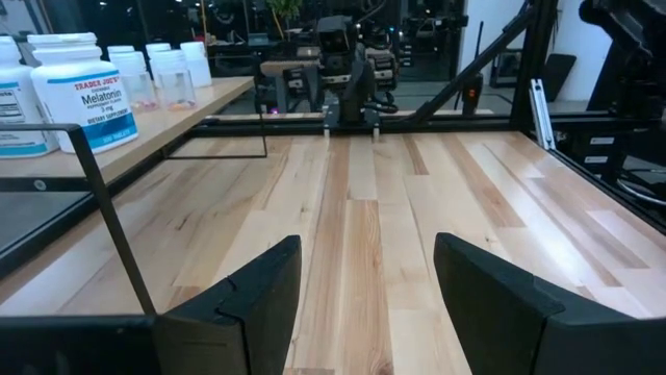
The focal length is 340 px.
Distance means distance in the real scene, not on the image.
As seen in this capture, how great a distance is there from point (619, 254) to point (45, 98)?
543 millimetres

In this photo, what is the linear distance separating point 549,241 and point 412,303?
194 mm

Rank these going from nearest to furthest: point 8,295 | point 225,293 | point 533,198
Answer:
point 225,293 < point 8,295 < point 533,198

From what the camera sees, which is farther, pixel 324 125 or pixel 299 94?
pixel 324 125

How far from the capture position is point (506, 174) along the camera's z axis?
54.4 cm

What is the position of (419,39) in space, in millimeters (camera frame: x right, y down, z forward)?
(504, -917, 2021)

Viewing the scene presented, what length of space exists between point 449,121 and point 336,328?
0.596 meters

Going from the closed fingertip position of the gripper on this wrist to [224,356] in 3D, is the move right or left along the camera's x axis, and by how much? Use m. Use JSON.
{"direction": "left", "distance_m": 0.027}

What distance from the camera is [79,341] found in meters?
0.036

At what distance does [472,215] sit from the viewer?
439 mm

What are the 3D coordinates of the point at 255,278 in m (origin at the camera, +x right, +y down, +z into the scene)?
(-0.018, 0.019, 0.074)

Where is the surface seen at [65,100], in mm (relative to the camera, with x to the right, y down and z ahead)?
(-196, -65, 240)

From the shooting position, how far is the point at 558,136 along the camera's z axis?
2.309ft

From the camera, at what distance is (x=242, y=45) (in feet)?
10.856

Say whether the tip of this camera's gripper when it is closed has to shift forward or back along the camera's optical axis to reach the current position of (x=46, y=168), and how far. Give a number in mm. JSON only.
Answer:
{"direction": "forward", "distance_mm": 128}

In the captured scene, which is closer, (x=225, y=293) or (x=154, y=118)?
(x=225, y=293)

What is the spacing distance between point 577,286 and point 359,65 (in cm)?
40.9

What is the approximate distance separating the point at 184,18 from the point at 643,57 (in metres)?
3.642

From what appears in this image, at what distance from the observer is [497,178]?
1.737 ft

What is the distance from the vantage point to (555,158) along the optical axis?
1.944 feet

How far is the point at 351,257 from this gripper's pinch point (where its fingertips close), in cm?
26.8

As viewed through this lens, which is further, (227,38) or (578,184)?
(227,38)

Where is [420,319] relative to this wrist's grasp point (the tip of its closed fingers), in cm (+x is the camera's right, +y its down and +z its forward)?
(6.4, 9.2, 18.3)

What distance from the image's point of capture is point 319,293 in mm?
325

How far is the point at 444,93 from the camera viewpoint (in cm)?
73.9

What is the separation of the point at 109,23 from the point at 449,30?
319.7 cm

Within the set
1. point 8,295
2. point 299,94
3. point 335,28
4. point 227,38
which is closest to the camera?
point 8,295
